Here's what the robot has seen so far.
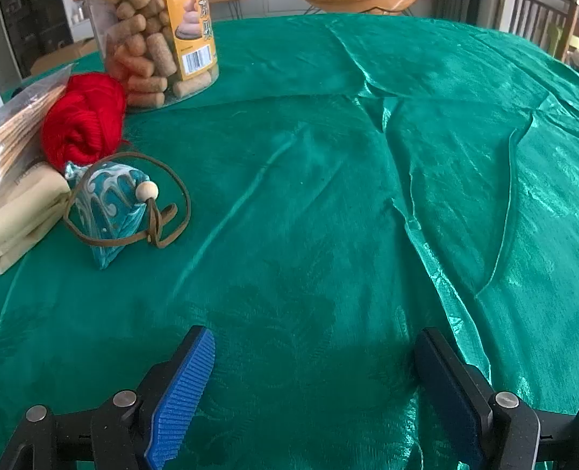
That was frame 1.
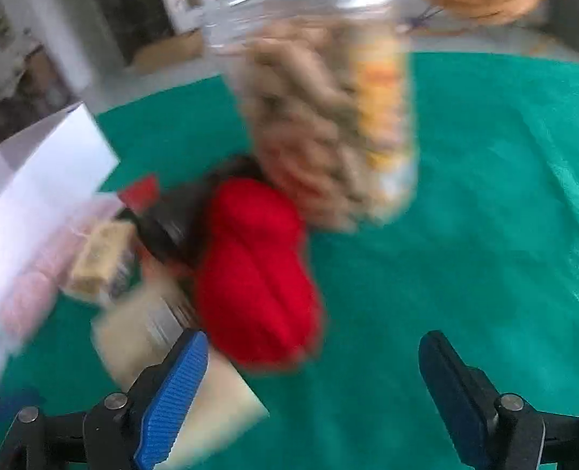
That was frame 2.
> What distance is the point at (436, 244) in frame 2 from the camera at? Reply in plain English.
Depth: 189 millimeters.
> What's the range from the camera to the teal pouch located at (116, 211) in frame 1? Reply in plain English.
135 millimeters, roughly.
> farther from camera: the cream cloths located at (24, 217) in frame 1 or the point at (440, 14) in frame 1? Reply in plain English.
The point at (440, 14) in frame 1 is the more distant one.
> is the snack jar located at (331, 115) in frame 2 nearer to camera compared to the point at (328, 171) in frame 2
yes
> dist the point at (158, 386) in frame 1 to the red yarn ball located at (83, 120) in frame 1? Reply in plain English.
That's roughly 169 millimeters.
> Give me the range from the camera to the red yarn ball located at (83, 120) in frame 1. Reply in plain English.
I'd say 166 millimeters.
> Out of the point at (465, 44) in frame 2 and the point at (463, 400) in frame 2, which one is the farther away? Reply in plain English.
The farther one is the point at (465, 44) in frame 2.
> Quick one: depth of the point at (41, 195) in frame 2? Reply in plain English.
That's 288 millimeters.
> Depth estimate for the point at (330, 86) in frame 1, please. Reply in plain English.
257 millimeters, roughly.
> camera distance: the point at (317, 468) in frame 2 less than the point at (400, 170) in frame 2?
yes
